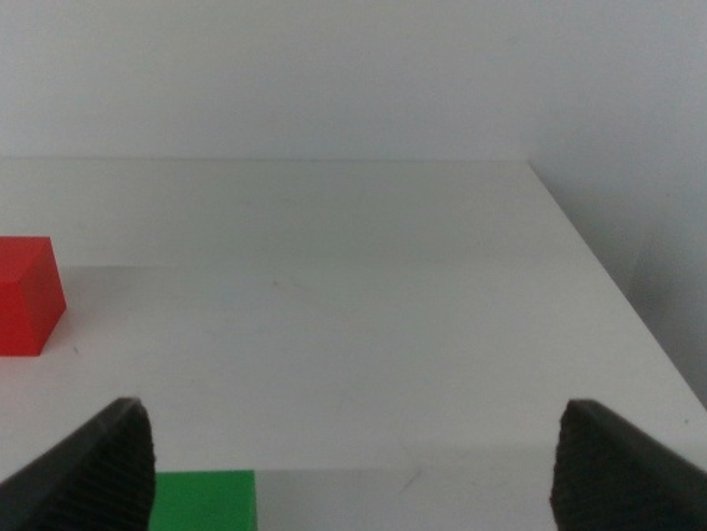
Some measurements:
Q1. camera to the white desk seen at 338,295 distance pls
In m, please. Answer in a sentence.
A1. The camera is separated from the white desk seen at 338,295 by 0.434 m.

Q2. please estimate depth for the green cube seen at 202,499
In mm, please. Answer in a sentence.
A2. Relative to the camera, the green cube seen at 202,499 sits at a depth of 227 mm.

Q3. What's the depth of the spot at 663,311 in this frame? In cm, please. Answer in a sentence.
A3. The depth of the spot at 663,311 is 65.6 cm.

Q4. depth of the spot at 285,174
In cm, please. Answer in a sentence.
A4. In this image, the depth of the spot at 285,174 is roughly 60.5 cm.

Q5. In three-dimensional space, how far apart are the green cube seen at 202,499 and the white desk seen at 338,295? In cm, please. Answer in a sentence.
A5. The estimated distance from the white desk seen at 338,295 to the green cube seen at 202,499 is 22.0 cm.

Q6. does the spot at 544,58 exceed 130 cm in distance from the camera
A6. no

